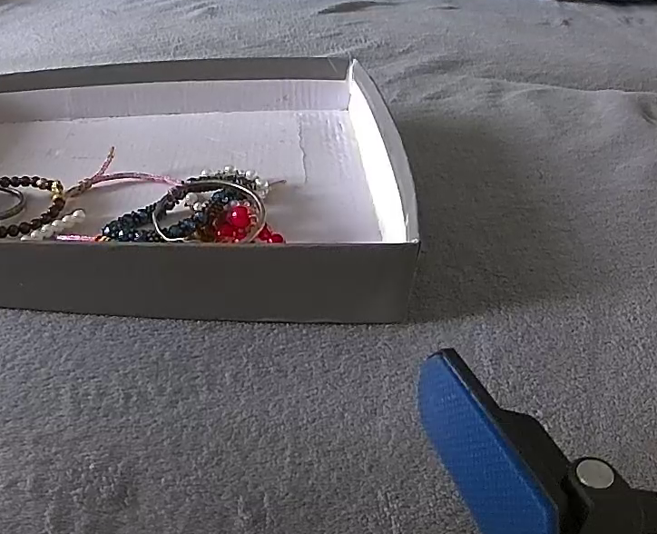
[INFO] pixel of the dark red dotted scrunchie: no dark red dotted scrunchie in this image
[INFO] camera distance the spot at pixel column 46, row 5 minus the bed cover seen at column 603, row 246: 373 mm
